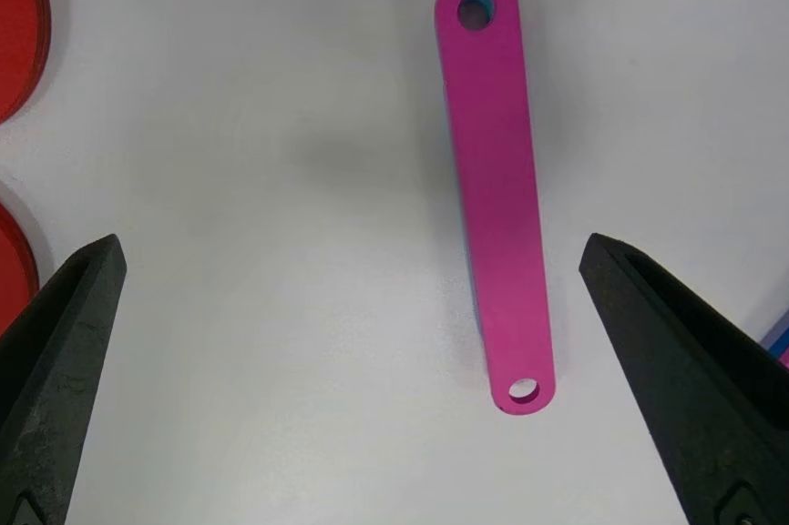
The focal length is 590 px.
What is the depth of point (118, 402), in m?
0.20
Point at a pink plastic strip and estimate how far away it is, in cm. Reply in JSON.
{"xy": [478, 22], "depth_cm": 15.0}
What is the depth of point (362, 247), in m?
0.18
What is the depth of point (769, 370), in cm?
8.2
